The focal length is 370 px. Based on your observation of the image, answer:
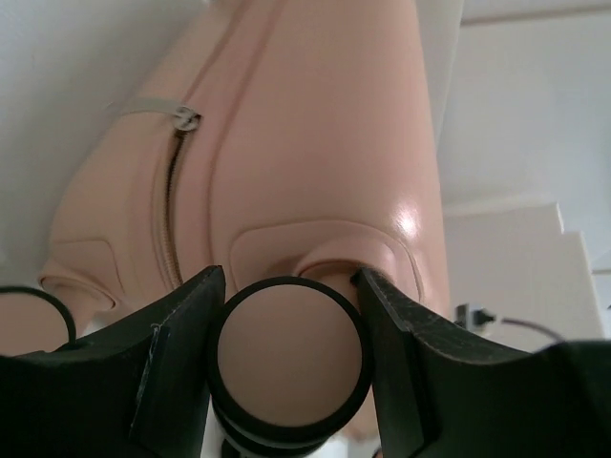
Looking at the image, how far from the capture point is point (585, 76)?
61.1 cm

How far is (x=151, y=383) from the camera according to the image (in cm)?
7.6

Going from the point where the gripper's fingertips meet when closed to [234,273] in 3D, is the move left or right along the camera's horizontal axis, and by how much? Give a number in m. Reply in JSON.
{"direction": "left", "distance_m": 0.028}

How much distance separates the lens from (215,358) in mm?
114

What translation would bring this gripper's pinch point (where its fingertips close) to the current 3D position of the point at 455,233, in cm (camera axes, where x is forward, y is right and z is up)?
(85.4, 40.3, 1.9)

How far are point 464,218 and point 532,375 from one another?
1.05m

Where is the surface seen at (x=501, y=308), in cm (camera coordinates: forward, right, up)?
(88.5, 46.2, -17.7)

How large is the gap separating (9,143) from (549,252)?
1005 mm

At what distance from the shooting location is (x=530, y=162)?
0.82 metres

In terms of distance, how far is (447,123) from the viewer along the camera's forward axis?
71.9 centimetres

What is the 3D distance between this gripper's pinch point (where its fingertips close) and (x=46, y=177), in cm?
19.2

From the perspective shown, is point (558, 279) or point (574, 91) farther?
point (558, 279)

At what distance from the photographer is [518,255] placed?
0.91 meters

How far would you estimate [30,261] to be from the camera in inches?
8.89

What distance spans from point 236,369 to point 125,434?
0.152 ft

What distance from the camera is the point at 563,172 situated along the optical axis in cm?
85.1

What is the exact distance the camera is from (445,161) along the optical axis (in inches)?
32.72

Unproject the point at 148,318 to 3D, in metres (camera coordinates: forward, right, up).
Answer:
(0.092, -0.040, -0.021)

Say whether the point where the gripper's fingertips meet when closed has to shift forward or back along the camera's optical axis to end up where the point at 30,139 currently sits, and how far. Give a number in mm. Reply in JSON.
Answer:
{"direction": "forward", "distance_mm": 82}

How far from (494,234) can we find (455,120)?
15.07 inches

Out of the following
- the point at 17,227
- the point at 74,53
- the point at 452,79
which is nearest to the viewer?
the point at 17,227

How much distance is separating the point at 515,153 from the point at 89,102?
804 millimetres

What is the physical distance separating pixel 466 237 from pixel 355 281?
93.4cm

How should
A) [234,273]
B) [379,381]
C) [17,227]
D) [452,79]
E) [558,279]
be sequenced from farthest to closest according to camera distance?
[558,279] > [452,79] > [17,227] > [234,273] > [379,381]

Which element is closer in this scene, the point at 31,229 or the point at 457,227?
the point at 31,229

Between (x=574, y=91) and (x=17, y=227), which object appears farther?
(x=574, y=91)

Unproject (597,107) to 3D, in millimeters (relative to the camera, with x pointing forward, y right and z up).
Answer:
(671, 525, 231)
